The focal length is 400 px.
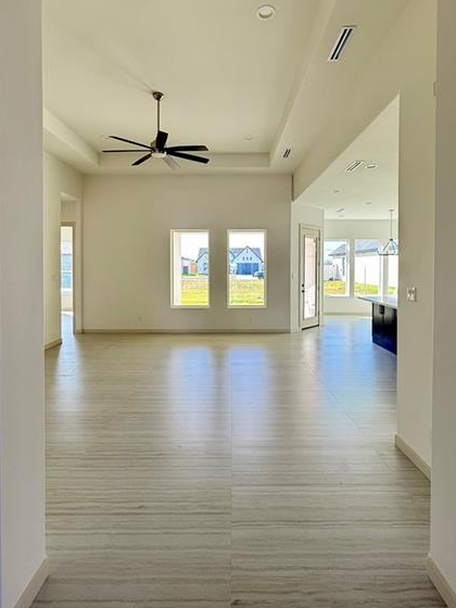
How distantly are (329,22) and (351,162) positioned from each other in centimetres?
255

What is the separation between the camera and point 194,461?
118 inches

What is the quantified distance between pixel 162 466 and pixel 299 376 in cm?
281

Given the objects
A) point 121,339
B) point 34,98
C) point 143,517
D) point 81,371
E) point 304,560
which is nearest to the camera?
point 34,98

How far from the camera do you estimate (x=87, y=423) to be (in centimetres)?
374

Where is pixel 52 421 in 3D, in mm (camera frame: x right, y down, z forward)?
(-1600, 1059, 3780)

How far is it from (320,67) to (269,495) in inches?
145

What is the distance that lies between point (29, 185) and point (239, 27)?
292 centimetres

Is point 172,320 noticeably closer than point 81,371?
No

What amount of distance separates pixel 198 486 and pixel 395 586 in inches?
48.5

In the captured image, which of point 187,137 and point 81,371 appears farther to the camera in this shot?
point 187,137

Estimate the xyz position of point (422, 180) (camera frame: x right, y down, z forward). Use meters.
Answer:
(1.37, -0.87, 2.73)

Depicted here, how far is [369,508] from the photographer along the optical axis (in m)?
2.43

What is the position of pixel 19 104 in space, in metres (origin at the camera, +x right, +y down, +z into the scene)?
(-0.82, -0.79, 1.53)

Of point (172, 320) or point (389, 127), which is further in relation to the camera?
point (172, 320)

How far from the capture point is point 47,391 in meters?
4.67

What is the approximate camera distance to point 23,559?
1710 millimetres

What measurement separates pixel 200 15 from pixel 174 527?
3.86m

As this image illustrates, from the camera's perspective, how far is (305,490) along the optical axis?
8.58ft

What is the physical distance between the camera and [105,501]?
2.53m

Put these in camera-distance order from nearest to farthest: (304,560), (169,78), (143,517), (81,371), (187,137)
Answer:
(304,560), (143,517), (169,78), (81,371), (187,137)

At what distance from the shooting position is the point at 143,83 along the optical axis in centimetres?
472

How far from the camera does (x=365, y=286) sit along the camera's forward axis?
12935 mm
